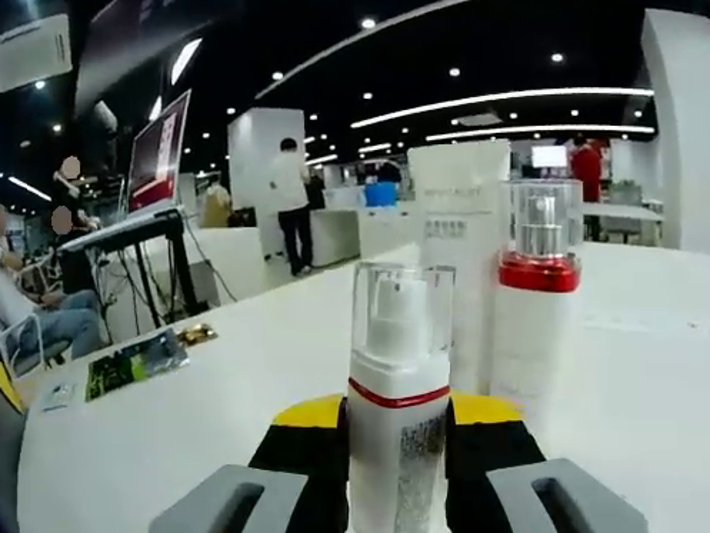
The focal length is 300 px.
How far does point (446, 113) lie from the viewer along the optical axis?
17.054 ft

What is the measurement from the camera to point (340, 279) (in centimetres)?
60.4

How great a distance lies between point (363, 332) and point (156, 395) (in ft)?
0.95

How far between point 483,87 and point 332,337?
523.0cm

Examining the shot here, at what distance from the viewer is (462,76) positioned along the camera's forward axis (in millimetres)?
3769

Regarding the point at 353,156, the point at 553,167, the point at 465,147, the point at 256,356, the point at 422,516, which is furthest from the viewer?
the point at 353,156

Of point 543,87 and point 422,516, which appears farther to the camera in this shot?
point 543,87

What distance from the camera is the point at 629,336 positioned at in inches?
8.94

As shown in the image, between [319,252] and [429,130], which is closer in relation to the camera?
[319,252]

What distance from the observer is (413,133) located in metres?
5.49

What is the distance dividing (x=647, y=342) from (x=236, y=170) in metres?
5.37

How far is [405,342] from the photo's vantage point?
8.1cm

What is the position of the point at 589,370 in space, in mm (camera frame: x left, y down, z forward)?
(-210, 98, 202)

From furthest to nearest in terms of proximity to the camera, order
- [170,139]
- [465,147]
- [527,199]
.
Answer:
[170,139], [465,147], [527,199]

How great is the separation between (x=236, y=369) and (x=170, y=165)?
434mm

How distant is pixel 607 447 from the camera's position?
4.65 inches

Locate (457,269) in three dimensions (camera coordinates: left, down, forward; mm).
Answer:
(-51, 1, 146)

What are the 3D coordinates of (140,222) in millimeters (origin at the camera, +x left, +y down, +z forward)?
(380, -75, 429)

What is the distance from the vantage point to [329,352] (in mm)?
324

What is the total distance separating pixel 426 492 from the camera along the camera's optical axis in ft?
0.29

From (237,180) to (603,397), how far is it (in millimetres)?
5294

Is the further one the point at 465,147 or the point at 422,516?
the point at 465,147
